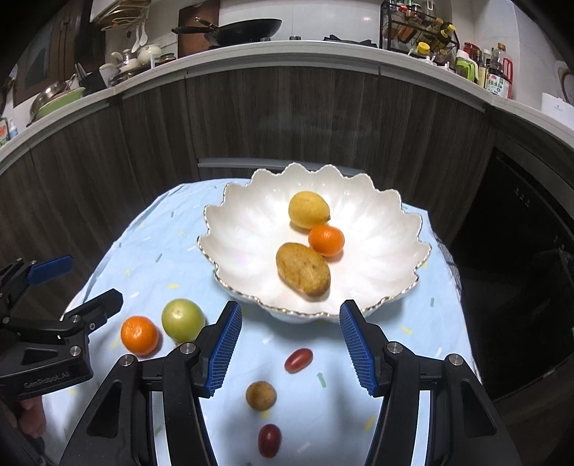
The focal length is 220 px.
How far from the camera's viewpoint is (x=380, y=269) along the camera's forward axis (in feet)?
0.889

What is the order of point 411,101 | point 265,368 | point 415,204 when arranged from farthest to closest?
point 415,204 → point 411,101 → point 265,368

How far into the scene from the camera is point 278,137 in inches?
24.38

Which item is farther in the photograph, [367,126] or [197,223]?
[367,126]

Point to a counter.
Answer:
[287,50]

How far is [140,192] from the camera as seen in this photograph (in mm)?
871

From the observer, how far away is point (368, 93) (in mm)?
468

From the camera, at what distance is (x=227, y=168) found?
0.722 m

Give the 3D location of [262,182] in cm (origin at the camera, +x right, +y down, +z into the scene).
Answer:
(-4.5, -10.5, 34.8)

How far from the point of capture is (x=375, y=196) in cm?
32.7

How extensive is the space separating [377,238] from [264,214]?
17.8 centimetres

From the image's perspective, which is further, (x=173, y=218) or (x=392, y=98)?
(x=392, y=98)

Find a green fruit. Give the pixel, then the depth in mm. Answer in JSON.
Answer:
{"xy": [182, 320], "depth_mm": 189}

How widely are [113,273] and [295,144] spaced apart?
1.918 ft

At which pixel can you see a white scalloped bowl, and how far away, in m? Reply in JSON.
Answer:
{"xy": [244, 233], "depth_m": 0.313}

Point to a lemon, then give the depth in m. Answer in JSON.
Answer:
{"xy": [308, 210], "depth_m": 0.298}

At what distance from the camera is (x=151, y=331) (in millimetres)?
189

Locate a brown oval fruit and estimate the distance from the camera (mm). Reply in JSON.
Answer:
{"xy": [303, 274], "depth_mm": 236}

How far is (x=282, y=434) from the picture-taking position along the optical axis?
14.3cm

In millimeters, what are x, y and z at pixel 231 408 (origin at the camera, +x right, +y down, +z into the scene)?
(-54, 149, 159)

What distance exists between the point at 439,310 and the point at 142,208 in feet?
3.896

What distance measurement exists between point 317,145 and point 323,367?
0.600 metres
